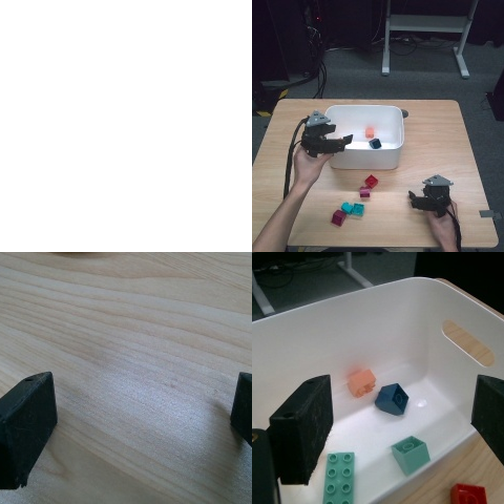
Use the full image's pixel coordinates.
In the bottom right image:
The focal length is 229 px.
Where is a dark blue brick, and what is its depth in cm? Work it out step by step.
Position in the image: (392, 398)
Edge pixels: (387, 411), (398, 384)
Size in pixels = √((398 - 387)² + (411 - 384)²) = 29 px
True size ≈ 4.0 cm
Distance from the camera = focal length · true size / size in pixels = 229 · 4.0 / 29 = 31.6 cm
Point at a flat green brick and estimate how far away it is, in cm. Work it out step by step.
Position in the image: (338, 479)
Edge pixels: (324, 477), (352, 478)
Size in pixels = √((352 - 324)² + (478 - 477)²) = 28 px
True size ≈ 3.0 cm
Distance from the camera = focal length · true size / size in pixels = 229 · 3.0 / 28 = 24.5 cm
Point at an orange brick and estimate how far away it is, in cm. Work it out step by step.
Position in the image: (361, 382)
Edge pixels: (349, 389), (374, 376)
Size in pixels = √((374 - 349)² + (389 - 376)²) = 28 px
True size ≈ 3.8 cm
Distance from the camera = focal length · true size / size in pixels = 229 · 3.8 / 28 = 31.1 cm
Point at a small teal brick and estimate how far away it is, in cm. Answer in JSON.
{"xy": [411, 453], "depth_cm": 25.6}
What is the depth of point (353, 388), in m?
0.317
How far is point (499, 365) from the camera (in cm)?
25.2
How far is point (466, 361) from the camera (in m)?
0.290
